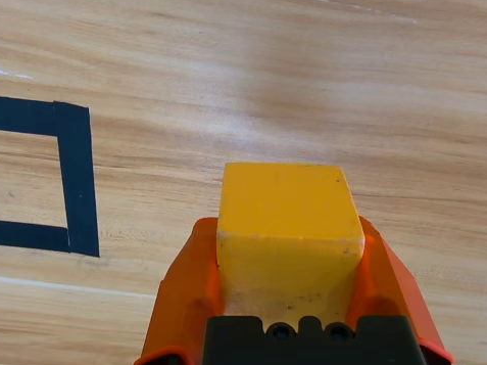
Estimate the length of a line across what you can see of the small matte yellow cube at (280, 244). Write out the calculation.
Physical size ≈ 4.4 cm
Edge pixels: (217, 244), (363, 244)
Size in the image = 363 - 217 = 146 px
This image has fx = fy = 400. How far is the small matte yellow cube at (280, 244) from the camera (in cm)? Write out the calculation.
Distance from the camera = focal length · physical size / size in the image = 400 · 4.4 / 146 = 12.1 cm
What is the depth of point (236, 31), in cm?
20.2
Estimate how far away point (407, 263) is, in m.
0.264
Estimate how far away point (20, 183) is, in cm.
24.6
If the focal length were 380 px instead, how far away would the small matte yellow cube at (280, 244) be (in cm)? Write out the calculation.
Distance from the camera = focal length · physical size / size in the image = 380 · 4.4 / 146 = 11.5 cm
